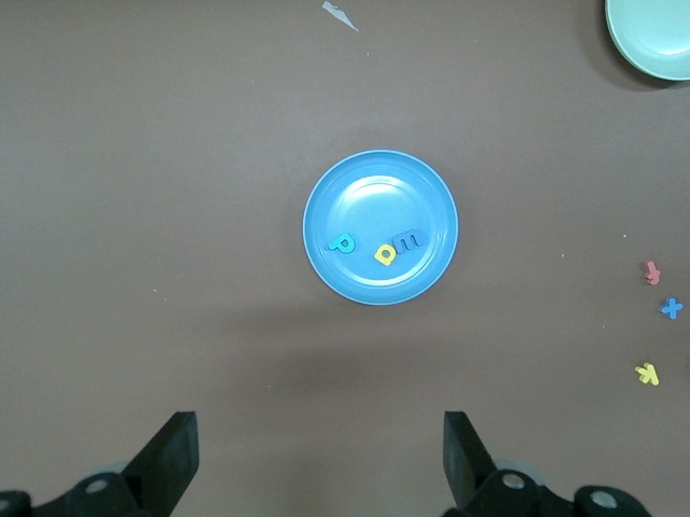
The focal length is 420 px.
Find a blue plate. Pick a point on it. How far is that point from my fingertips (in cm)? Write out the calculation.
Where the fingertips would meet: at (322, 421), depth ≈ 16.4 cm
Blue plate: at (382, 226), depth ≈ 54.8 cm
Forward = object depth - fingertip depth = 54.8 - 16.4 = 38.4 cm
Right of the fingertips ≈ 5.5 cm
Down from the fingertips ≈ -11.0 cm
Straight-line distance = sqrt(forward^2 + right^2 + down^2) = sqrt(38.4^2 + 5.5^2 + (-11.0)^2) = 40.3 cm
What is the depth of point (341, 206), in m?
0.543
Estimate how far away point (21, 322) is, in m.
0.560
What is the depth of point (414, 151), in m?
0.542
